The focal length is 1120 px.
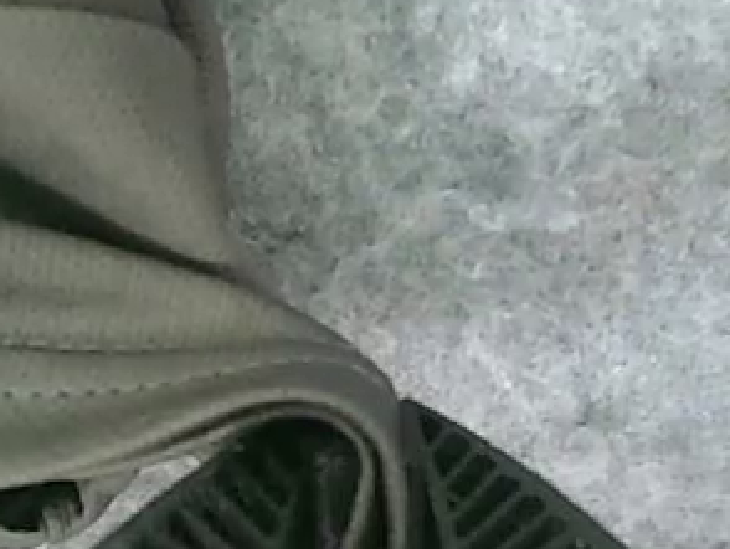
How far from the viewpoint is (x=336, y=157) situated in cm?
16.9

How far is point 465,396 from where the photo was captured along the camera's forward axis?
0.604ft

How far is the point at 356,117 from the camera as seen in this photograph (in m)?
0.167

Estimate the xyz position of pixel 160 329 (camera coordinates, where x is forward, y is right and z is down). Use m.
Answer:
(0.125, -0.022, 0.006)

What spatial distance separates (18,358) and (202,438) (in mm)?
21

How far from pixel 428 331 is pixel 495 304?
0.038 ft

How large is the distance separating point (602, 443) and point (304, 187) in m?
0.066

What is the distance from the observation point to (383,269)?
176 millimetres

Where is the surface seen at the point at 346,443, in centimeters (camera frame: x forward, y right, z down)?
(12.4, -0.2, 1.9)

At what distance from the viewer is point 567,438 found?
0.187m

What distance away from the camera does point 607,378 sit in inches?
7.16

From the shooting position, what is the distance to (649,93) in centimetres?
16.3

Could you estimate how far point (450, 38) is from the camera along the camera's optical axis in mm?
161

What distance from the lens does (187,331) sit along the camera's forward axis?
4.92 inches

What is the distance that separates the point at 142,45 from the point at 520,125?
0.058 metres

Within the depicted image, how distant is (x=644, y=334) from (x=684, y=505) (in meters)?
0.034

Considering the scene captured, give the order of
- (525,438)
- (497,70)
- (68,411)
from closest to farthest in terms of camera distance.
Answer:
(68,411) < (497,70) < (525,438)

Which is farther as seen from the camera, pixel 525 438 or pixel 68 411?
pixel 525 438

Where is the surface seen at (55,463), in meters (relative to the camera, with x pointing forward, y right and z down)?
(0.124, -0.033, 0.020)

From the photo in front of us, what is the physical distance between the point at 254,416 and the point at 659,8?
0.084 m

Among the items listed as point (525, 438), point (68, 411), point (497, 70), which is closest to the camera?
point (68, 411)

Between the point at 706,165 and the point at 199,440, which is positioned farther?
the point at 706,165

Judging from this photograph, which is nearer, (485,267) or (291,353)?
(291,353)
